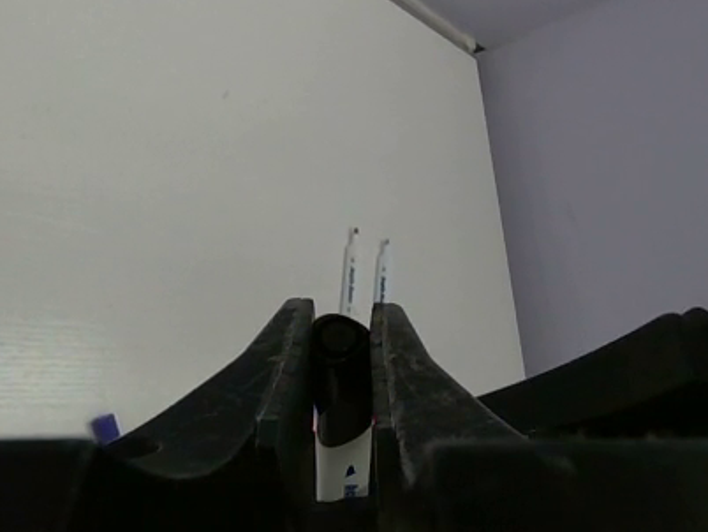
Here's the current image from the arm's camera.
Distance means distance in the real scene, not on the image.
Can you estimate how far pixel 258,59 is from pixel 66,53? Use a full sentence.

Pixel 66,53 and pixel 258,59 are 17.4 cm apart.

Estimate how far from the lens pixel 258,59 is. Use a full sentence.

Along the camera's viewing axis, pixel 258,59 is 54.9 cm out.

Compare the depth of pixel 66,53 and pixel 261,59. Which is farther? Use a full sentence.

When pixel 66,53 and pixel 261,59 are compared by camera distance, the farther is pixel 261,59.

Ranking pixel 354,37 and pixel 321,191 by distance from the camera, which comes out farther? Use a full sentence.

As for pixel 354,37 and pixel 321,191, the farther away is pixel 354,37.

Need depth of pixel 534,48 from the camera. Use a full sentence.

The estimated depth of pixel 534,48 from the camera is 89.5 cm.

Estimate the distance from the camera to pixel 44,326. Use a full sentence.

From the lens, pixel 44,326 is about 36.6 cm away.

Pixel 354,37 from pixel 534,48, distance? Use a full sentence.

The real-world distance between pixel 354,37 and pixel 534,48 is approximately 33.1 cm.

